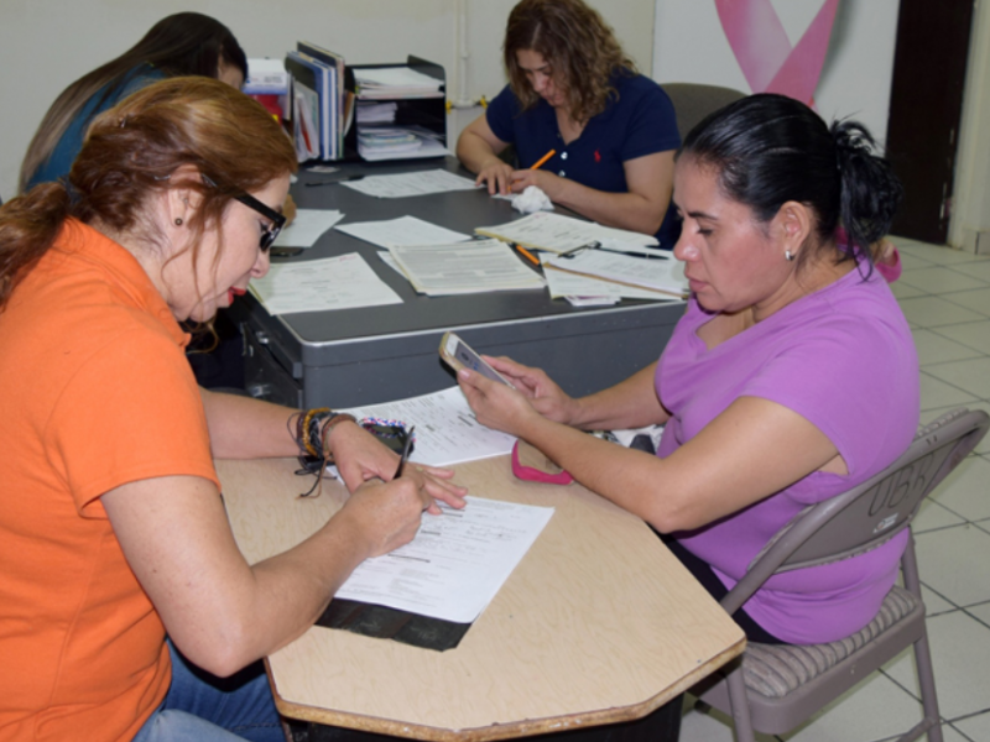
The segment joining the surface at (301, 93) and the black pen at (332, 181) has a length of 0.4 m.
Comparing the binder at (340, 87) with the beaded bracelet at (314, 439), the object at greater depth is the binder.
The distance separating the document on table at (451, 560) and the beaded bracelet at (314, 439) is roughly 0.3 m.
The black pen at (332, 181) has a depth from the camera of 3.5 m.
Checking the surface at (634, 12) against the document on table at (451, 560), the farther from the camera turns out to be the surface at (634, 12).
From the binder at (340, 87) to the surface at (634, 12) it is 1.5 m.
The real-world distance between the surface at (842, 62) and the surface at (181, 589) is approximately 4.1 m.
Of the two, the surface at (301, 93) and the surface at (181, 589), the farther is the surface at (301, 93).
